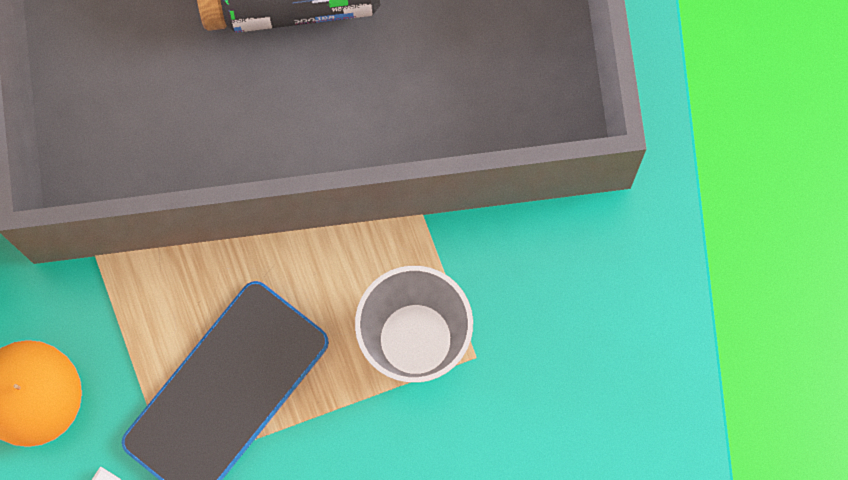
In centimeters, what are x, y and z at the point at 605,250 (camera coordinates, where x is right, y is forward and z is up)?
(12.0, 147.0, -0.7)

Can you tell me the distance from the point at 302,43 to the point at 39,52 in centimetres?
17.7

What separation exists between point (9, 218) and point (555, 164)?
33.7cm

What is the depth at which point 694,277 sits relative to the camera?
1.466m

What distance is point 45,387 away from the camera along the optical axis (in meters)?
1.398

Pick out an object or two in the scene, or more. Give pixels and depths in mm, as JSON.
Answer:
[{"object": "cup", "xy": [414, 324], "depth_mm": 1456}]

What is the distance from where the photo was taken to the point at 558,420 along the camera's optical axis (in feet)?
4.758

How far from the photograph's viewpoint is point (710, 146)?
2396mm

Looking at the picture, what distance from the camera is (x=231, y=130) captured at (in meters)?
1.484

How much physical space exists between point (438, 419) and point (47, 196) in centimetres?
30.0

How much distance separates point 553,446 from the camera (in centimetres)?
144.7

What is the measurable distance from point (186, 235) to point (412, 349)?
0.165 meters

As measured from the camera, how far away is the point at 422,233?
4.827 ft

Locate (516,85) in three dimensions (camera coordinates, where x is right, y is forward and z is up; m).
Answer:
(0.062, 1.488, 0.104)

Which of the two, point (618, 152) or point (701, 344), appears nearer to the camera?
point (618, 152)

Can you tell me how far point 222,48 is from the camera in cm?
149.5
